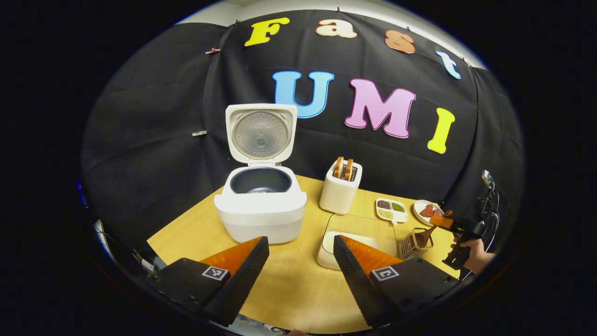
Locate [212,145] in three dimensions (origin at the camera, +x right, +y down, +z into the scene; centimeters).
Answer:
(-59.1, -19.4, 88.5)

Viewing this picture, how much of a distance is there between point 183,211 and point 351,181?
1085 mm

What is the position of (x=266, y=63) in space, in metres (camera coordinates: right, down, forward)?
(-0.190, -0.703, 0.633)

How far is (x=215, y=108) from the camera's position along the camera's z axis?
78.3 centimetres

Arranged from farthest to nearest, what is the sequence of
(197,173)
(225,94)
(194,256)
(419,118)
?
(197,173) → (225,94) → (419,118) → (194,256)

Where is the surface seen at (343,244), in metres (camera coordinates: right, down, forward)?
(0.043, 0.081, 0.124)

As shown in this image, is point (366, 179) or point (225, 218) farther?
point (366, 179)

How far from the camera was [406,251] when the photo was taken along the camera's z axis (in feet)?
1.025

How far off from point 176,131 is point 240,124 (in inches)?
23.04

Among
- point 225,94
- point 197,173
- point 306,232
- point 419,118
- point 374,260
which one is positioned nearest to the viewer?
point 374,260

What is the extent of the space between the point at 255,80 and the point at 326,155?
0.647m

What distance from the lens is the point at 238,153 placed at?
51.6cm

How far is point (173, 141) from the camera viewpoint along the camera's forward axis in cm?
64.0

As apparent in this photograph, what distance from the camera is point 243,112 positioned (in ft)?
1.399

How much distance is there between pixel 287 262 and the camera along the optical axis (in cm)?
34.6

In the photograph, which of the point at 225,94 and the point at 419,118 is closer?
the point at 419,118

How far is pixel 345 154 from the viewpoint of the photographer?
75.4 centimetres

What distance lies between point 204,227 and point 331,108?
0.808 metres

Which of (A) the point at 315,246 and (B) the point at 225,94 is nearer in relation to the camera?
(A) the point at 315,246

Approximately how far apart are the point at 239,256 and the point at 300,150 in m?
0.743

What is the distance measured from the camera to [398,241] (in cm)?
40.1

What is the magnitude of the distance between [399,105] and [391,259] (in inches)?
30.53

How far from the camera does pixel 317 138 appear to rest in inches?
29.93
